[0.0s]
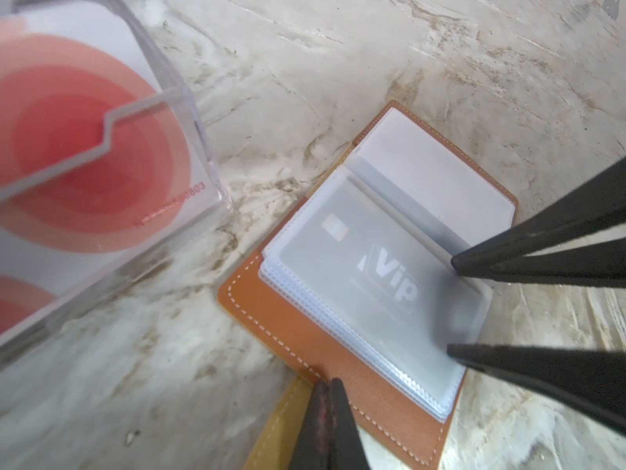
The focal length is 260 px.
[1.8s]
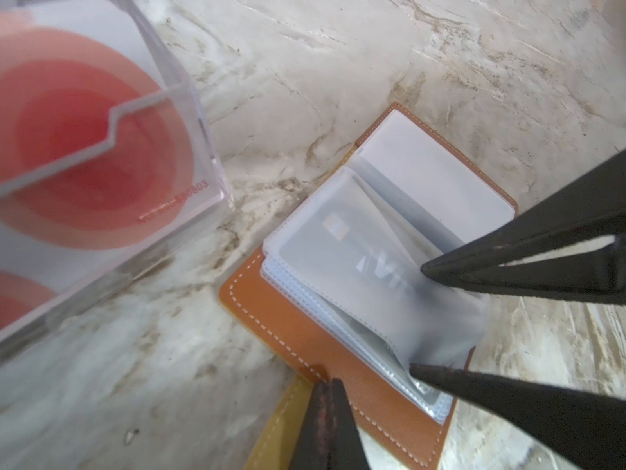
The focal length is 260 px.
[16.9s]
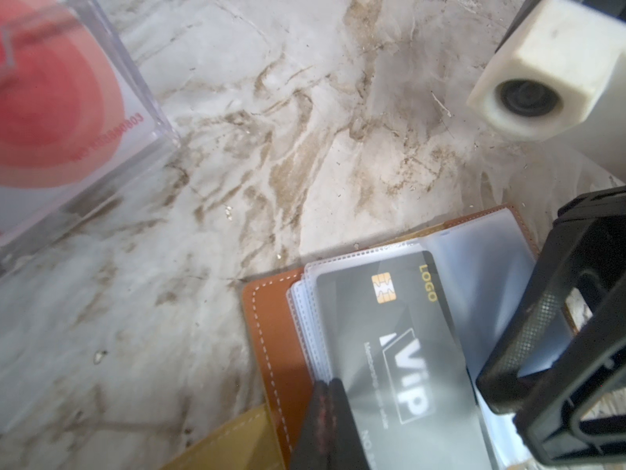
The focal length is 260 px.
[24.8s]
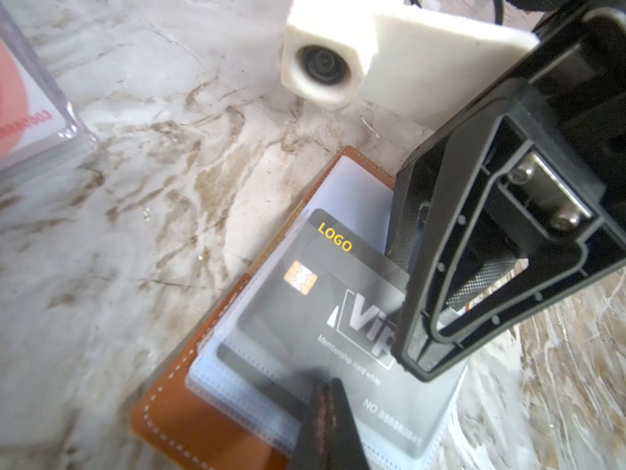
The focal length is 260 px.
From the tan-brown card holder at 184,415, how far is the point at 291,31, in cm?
12.1 cm

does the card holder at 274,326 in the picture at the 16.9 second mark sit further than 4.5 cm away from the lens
yes

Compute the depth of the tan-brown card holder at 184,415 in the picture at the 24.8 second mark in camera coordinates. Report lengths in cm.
8.5 cm

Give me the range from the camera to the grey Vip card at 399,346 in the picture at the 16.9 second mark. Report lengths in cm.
10.1 cm

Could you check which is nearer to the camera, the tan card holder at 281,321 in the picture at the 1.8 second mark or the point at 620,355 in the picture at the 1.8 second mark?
the tan card holder at 281,321 in the picture at the 1.8 second mark

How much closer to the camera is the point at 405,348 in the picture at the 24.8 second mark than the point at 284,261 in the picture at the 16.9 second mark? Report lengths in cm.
3.3 cm

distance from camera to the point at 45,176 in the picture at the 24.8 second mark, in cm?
10.9 cm

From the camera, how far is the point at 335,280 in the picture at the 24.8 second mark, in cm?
10.4 cm

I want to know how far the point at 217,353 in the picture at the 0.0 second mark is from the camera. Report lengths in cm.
9.7 cm

